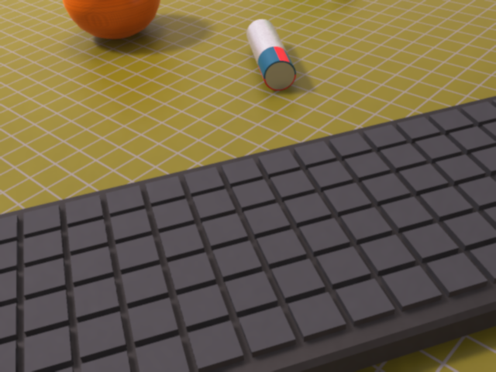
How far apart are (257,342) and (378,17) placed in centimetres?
33.2

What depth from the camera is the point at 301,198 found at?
269mm

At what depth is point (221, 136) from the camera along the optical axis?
0.35 m

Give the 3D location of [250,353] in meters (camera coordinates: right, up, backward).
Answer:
(0.001, -0.058, -0.208)

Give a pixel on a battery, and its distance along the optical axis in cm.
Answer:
[270,55], 38.0 cm

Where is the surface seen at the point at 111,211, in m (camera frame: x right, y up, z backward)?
(-0.062, -0.011, -0.272)

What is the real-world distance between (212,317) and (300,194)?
0.08 metres

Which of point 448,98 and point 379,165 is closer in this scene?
point 379,165

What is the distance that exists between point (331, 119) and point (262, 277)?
14.7 centimetres

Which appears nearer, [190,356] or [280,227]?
[190,356]

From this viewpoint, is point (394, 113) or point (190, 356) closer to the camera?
point (190, 356)

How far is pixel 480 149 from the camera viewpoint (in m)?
0.29

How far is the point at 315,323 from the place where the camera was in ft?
0.70

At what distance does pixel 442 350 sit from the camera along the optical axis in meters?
0.22

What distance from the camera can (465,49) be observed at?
1.344ft

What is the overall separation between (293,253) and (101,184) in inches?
4.95

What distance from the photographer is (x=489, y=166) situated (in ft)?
0.91

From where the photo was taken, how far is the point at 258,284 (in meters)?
0.23
